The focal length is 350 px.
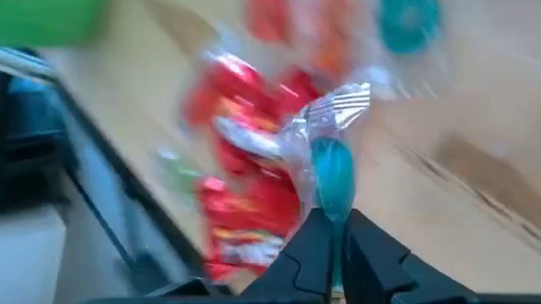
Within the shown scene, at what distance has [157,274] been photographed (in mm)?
226

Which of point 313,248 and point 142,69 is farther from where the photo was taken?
point 142,69

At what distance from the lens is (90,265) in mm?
2547

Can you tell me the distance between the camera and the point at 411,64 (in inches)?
5.26

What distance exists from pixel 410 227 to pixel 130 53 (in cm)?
23.6

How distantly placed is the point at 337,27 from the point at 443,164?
0.074 meters

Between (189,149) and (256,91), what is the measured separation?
7.9 centimetres

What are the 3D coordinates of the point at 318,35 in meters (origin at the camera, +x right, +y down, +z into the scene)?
(0.022, -0.053, 0.159)

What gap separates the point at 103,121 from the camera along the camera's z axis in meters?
0.315

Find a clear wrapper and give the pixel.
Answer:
(332, 174)

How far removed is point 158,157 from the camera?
26.0 centimetres

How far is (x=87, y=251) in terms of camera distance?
2573mm

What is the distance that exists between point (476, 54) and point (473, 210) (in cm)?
5.7

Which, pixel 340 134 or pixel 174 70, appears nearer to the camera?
pixel 340 134

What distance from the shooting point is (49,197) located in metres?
2.808

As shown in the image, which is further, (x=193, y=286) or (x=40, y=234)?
(x=40, y=234)

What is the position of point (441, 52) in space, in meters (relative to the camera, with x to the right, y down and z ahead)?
(0.064, -0.037, 0.126)

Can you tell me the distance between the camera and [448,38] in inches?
4.89
